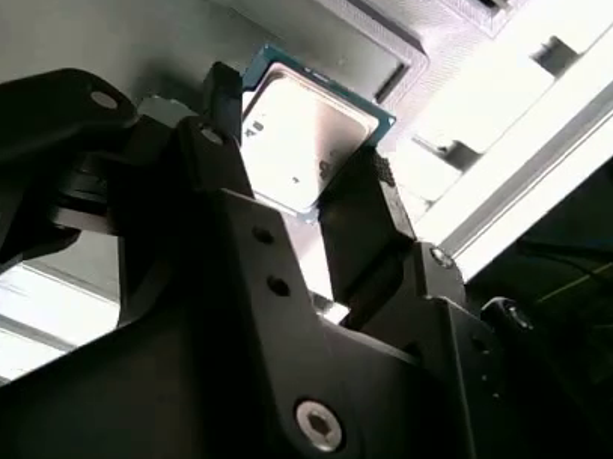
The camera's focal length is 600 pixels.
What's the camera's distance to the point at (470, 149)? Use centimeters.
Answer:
20.4 centimeters
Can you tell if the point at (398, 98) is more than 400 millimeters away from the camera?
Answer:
No
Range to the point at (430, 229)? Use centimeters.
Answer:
22.2 centimeters
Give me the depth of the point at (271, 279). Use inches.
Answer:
3.4 inches
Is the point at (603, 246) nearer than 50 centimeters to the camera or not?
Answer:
No
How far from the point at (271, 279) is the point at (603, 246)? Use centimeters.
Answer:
136.4 centimeters
